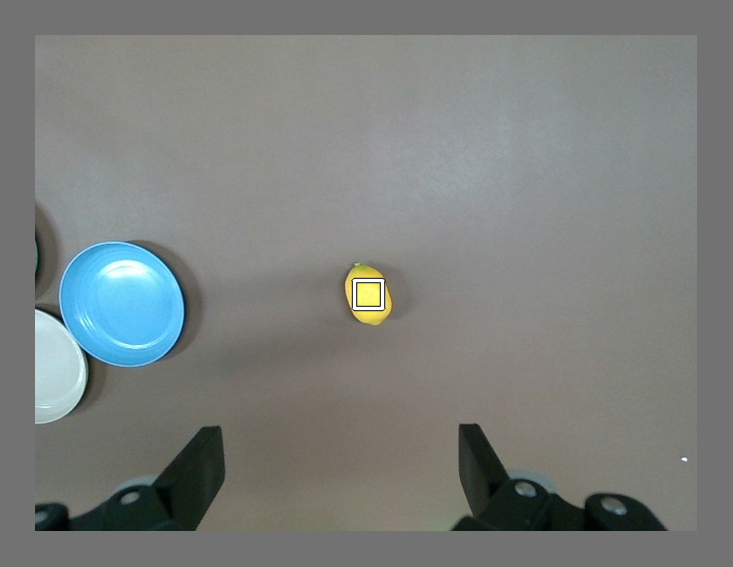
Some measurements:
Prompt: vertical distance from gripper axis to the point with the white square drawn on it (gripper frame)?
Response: Up by 0.2 cm

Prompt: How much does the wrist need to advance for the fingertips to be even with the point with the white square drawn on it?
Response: Approximately 38.2 cm

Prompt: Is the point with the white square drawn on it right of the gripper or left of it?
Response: Right

